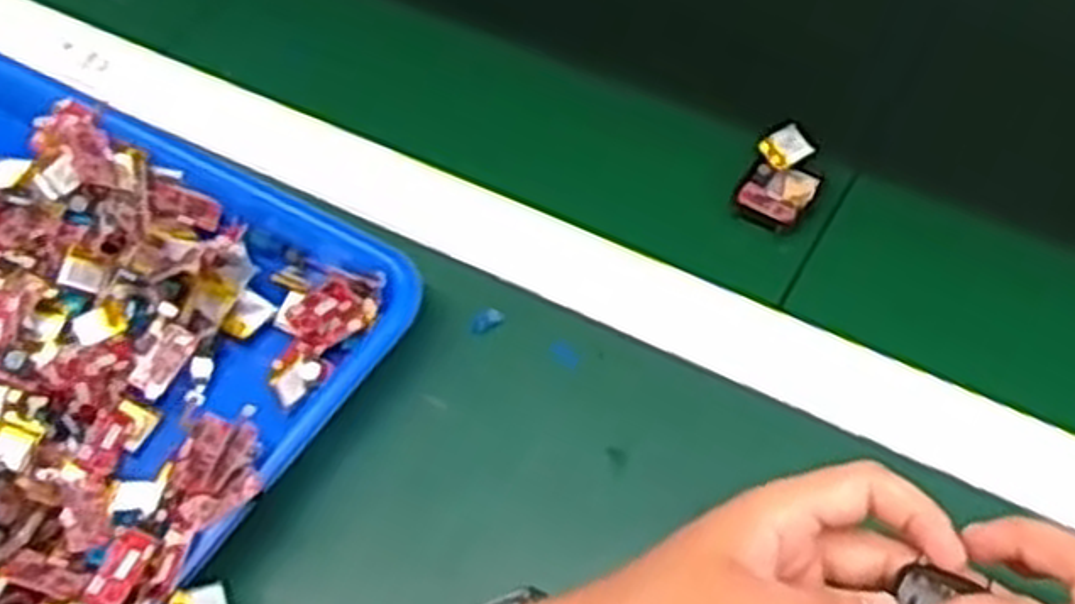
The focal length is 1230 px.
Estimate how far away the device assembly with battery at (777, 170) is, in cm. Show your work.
Edges: (801, 128), (756, 224)
True size ≈ 5.3 cm
Size in pixels = √((801 - 756)² + (224 - 128)²) = 106 px
Depth = focal length × true size / size in pixels = 1230 × 5.3 / 106 = 61.5 cm
